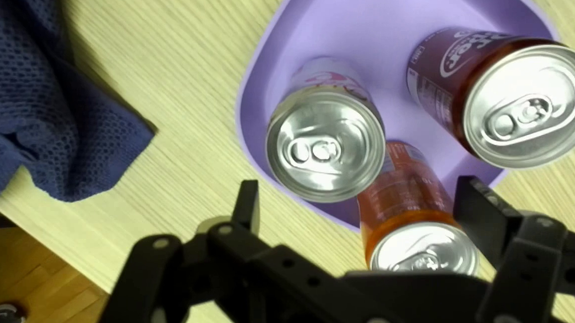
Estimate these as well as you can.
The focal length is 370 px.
Query: From this vantage point, how far off is the red can near x=504, y=90? Roughly is fine.
Result: about 148 millimetres
Query: Give the depth of the surface at x=442, y=254 relative to the camera. Roughly is fine.
Result: about 179 millimetres
Query: Is distance camera to the orange can near x=410, y=200 smaller than 81 millimetres?
Result: nope
Query: Give me the range from the camera to the surface at x=228, y=66. Roughly is fine.
Result: about 258 millimetres
